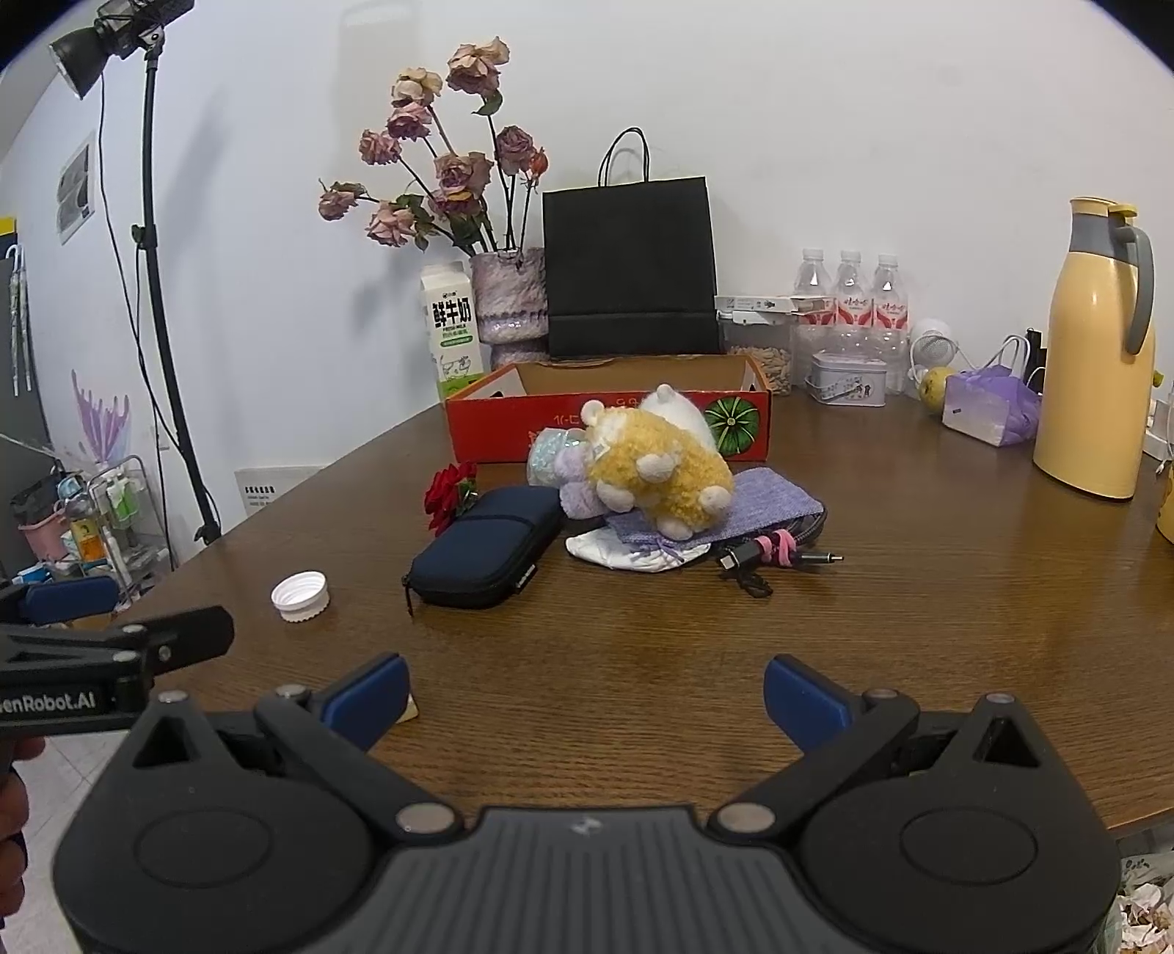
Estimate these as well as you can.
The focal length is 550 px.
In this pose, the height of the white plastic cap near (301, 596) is 18 millimetres.
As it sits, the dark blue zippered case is 30 millimetres tall.
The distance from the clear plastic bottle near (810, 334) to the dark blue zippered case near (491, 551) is 647 millimetres.
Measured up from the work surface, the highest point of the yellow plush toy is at 102 millimetres.
